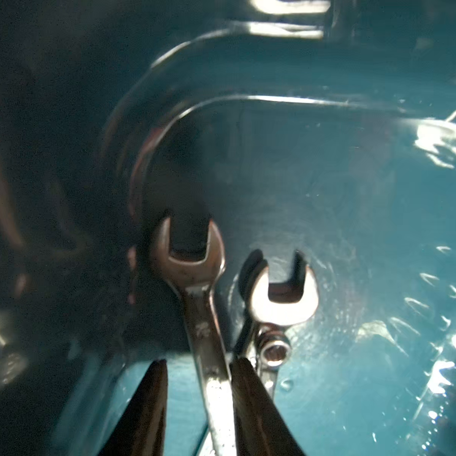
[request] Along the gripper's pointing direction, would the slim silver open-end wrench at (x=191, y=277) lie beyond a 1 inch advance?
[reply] no
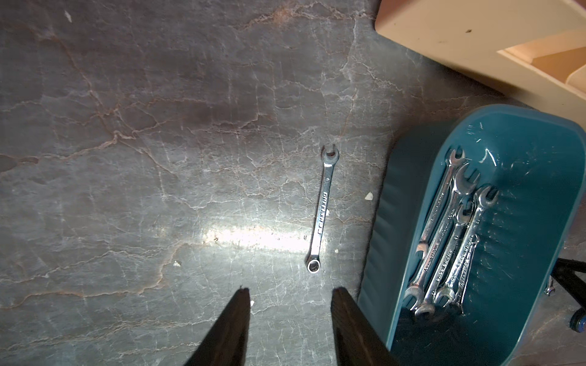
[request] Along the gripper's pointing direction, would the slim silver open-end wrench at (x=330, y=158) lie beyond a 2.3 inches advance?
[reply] yes
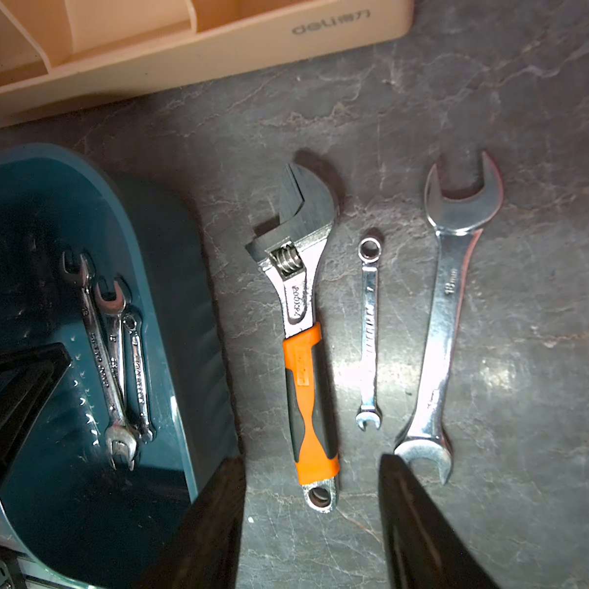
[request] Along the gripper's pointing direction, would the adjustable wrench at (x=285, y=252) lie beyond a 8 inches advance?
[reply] no
